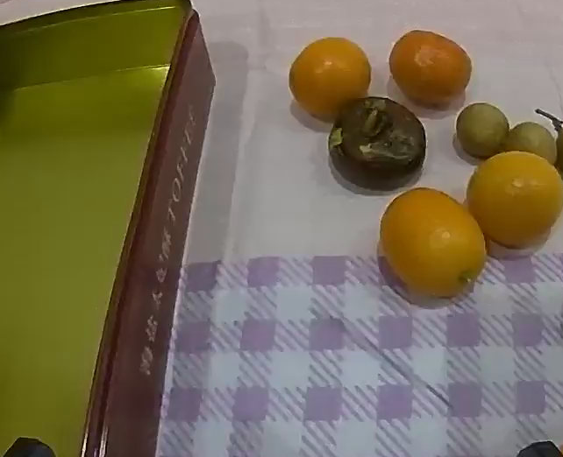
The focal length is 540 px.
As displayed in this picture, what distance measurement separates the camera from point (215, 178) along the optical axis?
0.250m

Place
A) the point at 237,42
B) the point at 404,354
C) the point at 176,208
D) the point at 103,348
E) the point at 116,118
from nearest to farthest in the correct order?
the point at 103,348 < the point at 404,354 < the point at 176,208 < the point at 116,118 < the point at 237,42

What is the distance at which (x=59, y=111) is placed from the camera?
288 mm

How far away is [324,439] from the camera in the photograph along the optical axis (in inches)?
7.25

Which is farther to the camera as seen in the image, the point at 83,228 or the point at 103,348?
the point at 83,228

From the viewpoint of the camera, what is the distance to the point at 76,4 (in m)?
0.351

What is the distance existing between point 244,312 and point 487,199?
10.6cm

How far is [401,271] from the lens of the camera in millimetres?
194

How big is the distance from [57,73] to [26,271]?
0.129 metres

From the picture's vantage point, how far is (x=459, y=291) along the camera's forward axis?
19.4cm

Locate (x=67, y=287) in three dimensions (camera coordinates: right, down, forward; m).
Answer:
(-0.096, 0.025, 0.228)

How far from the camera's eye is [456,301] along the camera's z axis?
0.205 m

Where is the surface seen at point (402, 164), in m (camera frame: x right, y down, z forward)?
(0.051, -0.028, 0.224)

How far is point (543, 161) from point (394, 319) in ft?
0.291

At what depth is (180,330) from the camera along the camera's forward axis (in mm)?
214

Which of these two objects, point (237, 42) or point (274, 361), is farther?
point (237, 42)

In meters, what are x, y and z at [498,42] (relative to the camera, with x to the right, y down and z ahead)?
(0.124, -0.111, 0.283)

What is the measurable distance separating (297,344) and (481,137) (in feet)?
0.394

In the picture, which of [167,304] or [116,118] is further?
[116,118]

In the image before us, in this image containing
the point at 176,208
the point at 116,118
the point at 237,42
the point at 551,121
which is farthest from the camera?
the point at 237,42

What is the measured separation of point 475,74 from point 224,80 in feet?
0.442

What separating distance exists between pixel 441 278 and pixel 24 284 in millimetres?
184

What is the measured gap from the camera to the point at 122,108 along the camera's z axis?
0.282m
